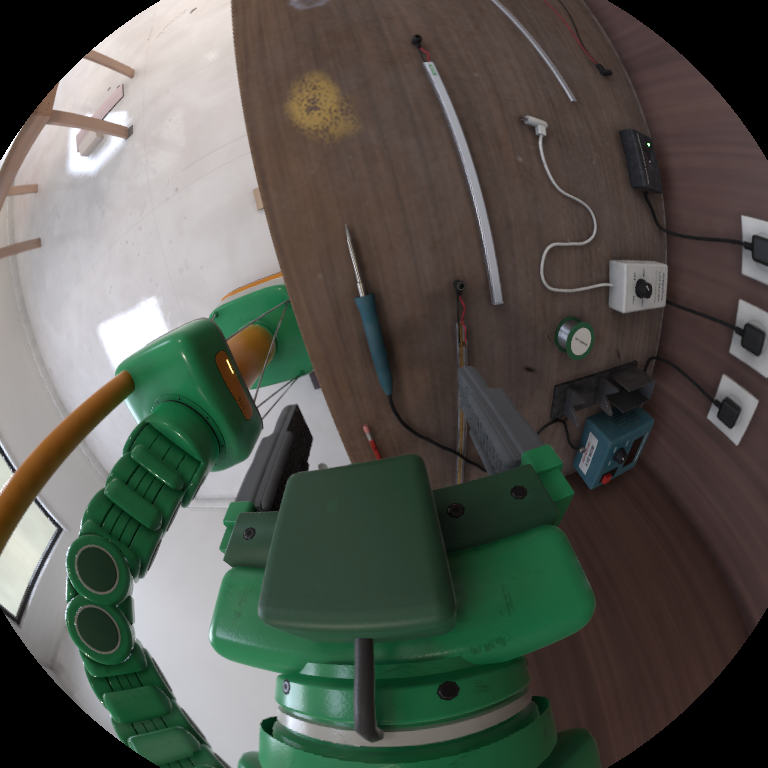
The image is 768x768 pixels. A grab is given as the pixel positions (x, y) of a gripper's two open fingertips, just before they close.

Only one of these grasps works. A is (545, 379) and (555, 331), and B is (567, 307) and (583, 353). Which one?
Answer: B

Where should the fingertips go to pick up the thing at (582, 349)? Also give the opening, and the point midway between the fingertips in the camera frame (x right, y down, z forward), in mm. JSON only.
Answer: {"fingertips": [[559, 359], [581, 311]], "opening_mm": 72, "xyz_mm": [249, -64, 292]}

